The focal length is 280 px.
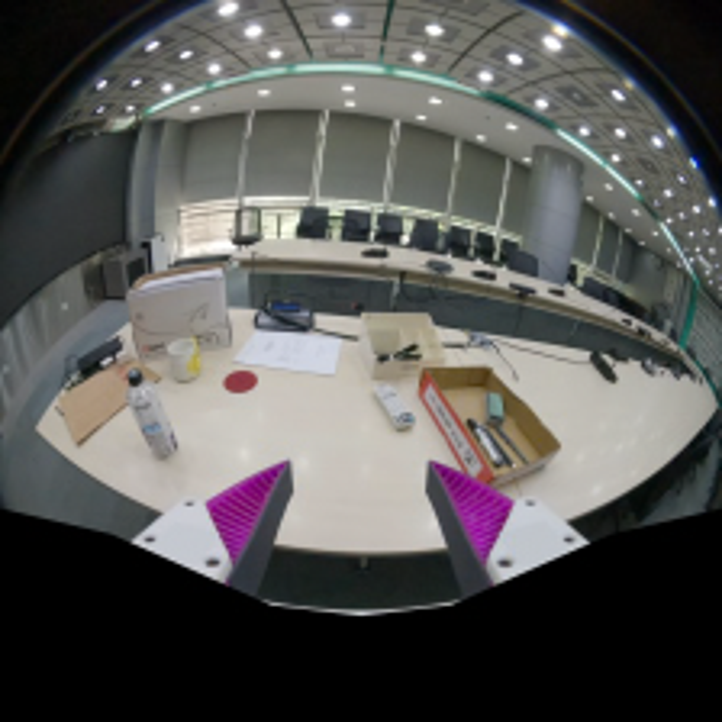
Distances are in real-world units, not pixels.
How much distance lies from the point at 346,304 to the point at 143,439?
198.7 centimetres

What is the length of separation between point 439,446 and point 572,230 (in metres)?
4.847

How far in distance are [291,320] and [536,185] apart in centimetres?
488.4

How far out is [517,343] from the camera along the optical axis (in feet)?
3.607

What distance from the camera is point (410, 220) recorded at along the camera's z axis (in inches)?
203.44

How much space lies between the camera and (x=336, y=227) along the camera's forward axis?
192.06 inches

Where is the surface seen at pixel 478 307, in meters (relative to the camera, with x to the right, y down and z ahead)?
(0.948, -0.423, 2.146)

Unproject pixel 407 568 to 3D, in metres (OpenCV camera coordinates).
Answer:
(0.213, 0.992, 1.043)

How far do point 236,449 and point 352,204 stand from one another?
531.8 centimetres

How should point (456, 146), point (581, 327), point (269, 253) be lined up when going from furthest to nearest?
point (456, 146) → point (581, 327) → point (269, 253)

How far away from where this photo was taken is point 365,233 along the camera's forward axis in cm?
460.5

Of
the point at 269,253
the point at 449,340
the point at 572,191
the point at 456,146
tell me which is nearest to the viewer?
the point at 449,340

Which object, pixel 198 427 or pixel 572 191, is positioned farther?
pixel 572 191

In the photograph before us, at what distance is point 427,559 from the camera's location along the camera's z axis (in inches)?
42.94

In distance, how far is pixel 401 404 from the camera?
25.28 inches

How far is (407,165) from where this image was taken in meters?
4.508

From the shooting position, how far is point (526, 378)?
2.803 ft

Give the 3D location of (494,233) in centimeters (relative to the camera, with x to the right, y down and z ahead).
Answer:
(307.6, -293.2, 557.4)

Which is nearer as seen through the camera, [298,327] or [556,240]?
[298,327]

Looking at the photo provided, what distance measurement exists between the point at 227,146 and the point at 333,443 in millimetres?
5635

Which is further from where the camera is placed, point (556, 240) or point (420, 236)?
point (420, 236)

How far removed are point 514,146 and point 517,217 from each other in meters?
2.108

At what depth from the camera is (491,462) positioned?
53.1 centimetres
